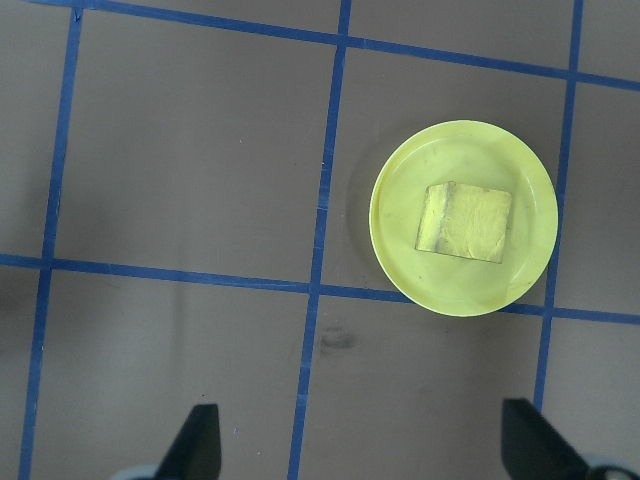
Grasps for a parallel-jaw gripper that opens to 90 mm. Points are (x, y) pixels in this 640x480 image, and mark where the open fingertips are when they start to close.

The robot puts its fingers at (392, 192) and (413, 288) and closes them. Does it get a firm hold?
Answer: No

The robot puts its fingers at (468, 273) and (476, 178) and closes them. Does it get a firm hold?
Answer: Yes

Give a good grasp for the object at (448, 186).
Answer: [[454, 267], [468, 180]]

